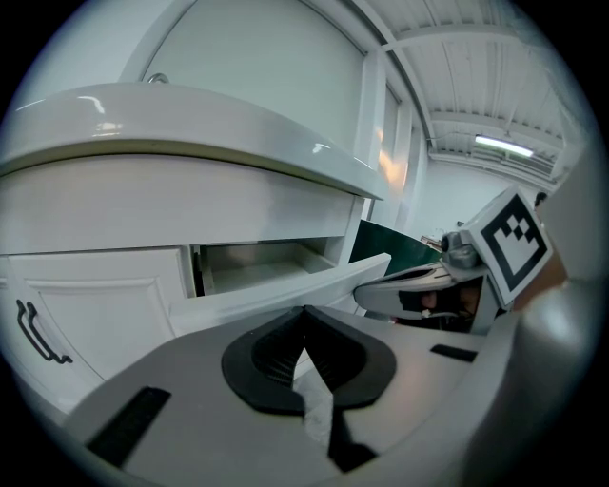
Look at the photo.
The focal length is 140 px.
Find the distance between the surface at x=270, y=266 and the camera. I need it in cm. The surface at x=270, y=266 appears at a camera distance of 33.6 centimetres.
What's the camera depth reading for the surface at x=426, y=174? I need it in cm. By my estimate, the surface at x=426, y=174 is 266.3 centimetres from the camera.
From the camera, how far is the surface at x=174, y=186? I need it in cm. Looking through the camera, the surface at x=174, y=186 is about 10.1 centimetres away.
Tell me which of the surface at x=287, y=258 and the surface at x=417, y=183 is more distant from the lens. Depth comparison of the surface at x=287, y=258 and the surface at x=417, y=183: the farther is the surface at x=417, y=183.
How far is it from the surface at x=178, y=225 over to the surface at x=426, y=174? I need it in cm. The surface at x=178, y=225 and the surface at x=426, y=174 sit about 431.9 centimetres from each other.
